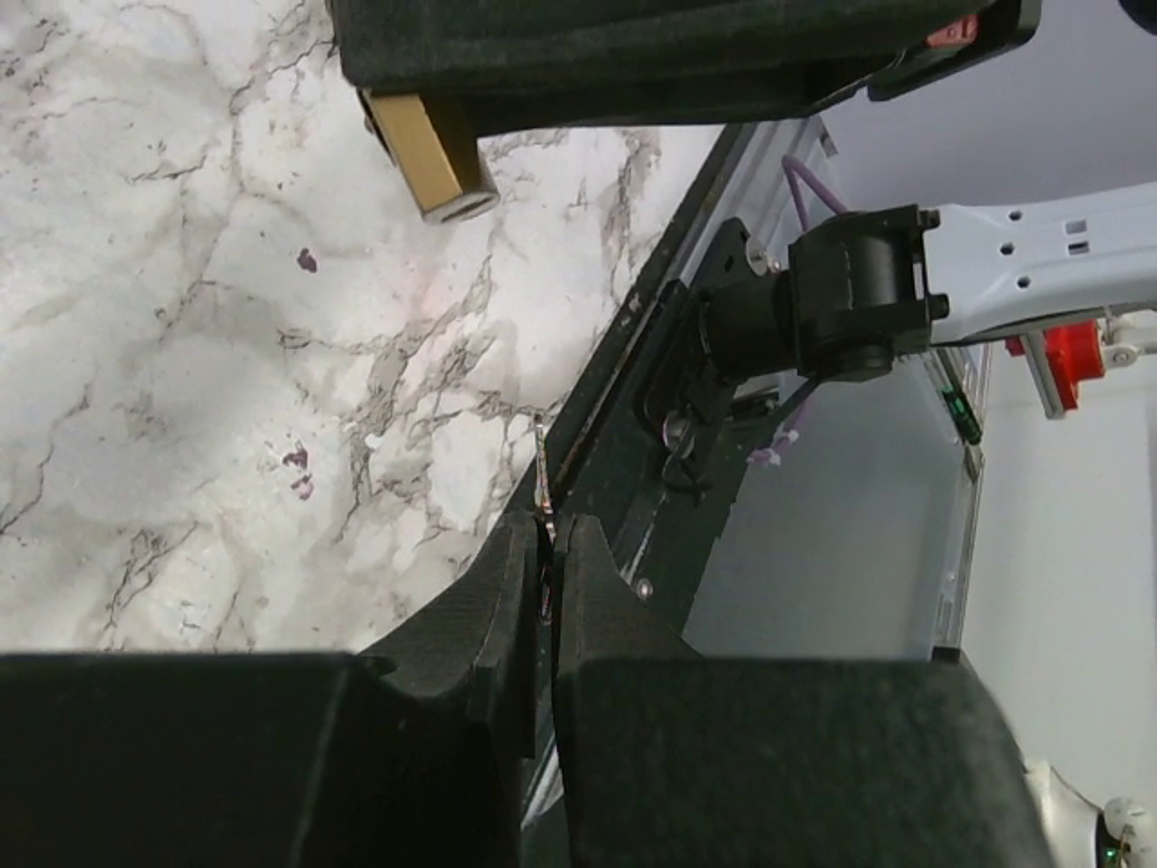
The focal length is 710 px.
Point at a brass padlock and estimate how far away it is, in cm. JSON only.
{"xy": [427, 136], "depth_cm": 10.2}
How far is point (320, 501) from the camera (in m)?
0.275
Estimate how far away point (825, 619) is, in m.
0.563
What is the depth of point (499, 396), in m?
0.347
